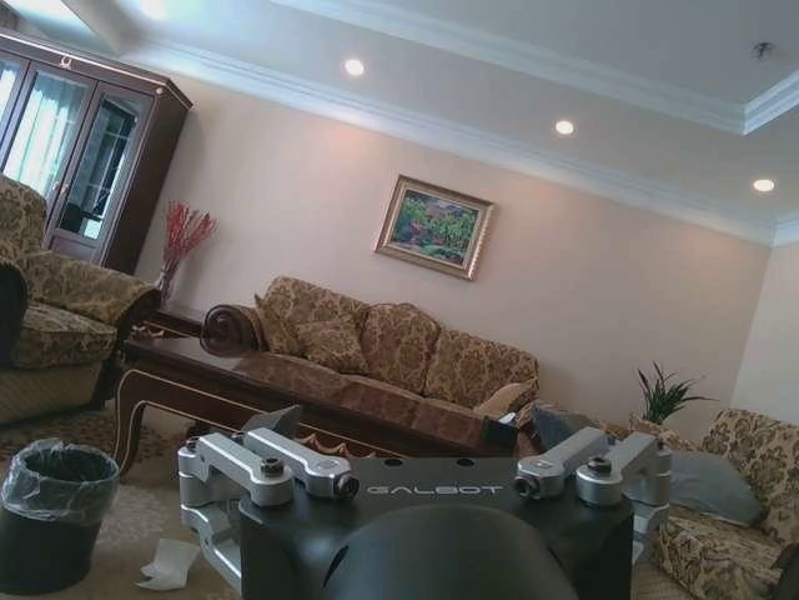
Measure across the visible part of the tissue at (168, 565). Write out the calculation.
Actual size ≈ 9.7 cm
Endpoints: (153, 559), (187, 574)
Size in pixels = √((187 - 153)² + (574 - 559)²) = 37 px
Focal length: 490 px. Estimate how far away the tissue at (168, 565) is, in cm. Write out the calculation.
Distance from the camera = focal length × actual size / size in pixels = 490 × 9.7 / 37 = 128.5 cm
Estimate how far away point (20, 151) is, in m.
3.513
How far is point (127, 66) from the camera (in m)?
3.442
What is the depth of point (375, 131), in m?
3.843
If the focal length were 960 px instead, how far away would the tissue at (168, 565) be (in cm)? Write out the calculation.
Distance from the camera = focal length × actual size / size in pixels = 960 × 9.7 / 37 = 251.7 cm
